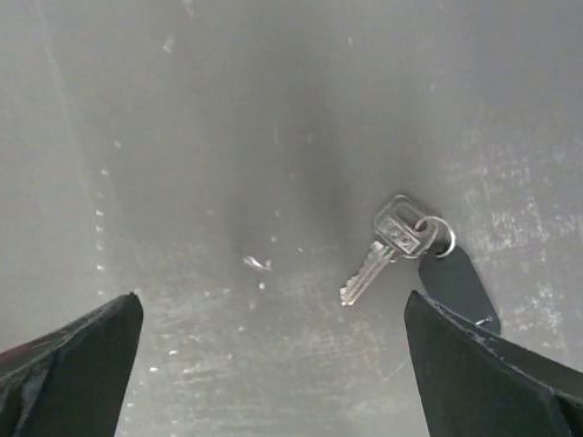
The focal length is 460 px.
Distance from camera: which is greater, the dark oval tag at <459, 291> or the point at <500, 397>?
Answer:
The dark oval tag at <459, 291>.
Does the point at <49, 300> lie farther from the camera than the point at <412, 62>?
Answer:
Yes.
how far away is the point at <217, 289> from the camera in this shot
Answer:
21.9 cm.
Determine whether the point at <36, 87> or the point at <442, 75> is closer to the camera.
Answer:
The point at <442, 75>.
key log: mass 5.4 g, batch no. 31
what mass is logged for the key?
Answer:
The key's logged mass is 5.4 g.
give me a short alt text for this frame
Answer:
Key with tag on scuffed grey surface
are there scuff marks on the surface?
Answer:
Yes, lots of pale ones
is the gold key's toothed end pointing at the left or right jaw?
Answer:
It's silver, not gold; points toward the left
